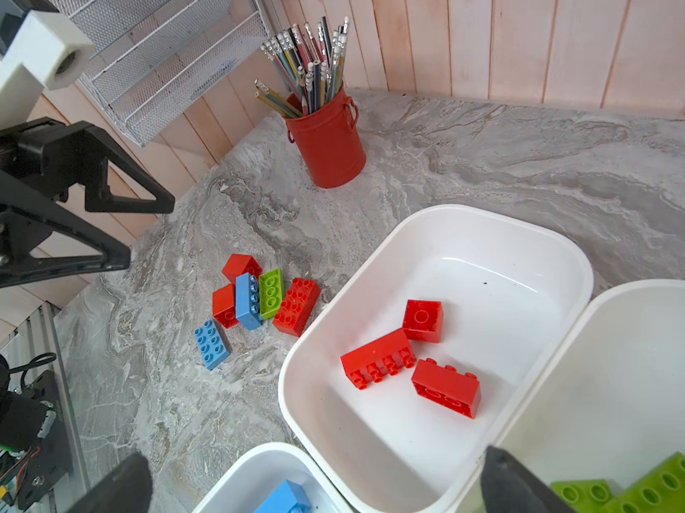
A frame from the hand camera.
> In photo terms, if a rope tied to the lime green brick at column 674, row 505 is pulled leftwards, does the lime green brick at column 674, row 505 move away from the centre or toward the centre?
toward the centre
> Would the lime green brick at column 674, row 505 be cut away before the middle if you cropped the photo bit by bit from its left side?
no
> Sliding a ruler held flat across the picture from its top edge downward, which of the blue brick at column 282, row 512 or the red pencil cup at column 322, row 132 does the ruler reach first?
the red pencil cup
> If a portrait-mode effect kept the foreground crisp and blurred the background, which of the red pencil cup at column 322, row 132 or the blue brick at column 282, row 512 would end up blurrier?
the red pencil cup
